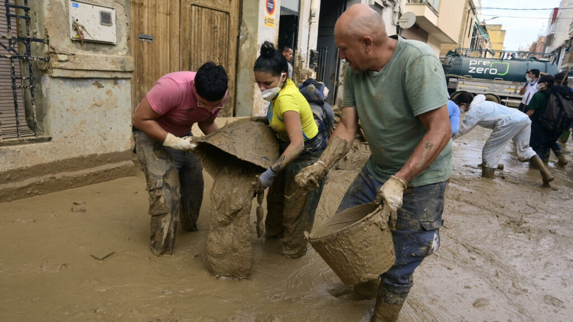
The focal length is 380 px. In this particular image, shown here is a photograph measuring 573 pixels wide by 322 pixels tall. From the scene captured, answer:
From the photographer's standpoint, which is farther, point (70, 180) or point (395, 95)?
point (70, 180)

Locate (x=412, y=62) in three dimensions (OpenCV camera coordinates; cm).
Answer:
(60, -47, 180)

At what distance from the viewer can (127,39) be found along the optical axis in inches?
160

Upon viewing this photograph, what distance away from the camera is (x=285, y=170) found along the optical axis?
2895 mm

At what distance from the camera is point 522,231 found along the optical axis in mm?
4070

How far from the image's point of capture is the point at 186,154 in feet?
9.84

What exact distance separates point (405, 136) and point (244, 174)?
47.6 inches

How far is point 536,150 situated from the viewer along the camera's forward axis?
273 inches

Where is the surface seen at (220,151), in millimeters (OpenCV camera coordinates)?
(-497, -70, 2852)

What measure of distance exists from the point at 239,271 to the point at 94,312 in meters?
0.89

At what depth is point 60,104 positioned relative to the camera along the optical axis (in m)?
3.59

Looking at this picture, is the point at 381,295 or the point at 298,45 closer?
the point at 381,295

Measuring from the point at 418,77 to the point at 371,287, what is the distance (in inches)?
55.1

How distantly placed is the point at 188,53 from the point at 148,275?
3.69 metres

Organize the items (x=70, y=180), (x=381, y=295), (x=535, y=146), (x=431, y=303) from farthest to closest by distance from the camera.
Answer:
(x=535, y=146)
(x=70, y=180)
(x=431, y=303)
(x=381, y=295)

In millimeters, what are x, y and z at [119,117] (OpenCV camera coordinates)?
(-1824, -480, 4117)

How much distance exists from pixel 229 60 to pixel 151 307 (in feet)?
15.4

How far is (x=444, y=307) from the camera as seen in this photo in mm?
2566

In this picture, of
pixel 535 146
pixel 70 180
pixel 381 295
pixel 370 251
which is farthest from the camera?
pixel 535 146

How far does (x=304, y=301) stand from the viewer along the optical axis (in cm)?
245

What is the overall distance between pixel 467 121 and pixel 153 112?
485 cm

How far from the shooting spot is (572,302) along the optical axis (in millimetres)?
2770

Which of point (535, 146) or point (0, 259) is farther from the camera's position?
point (535, 146)
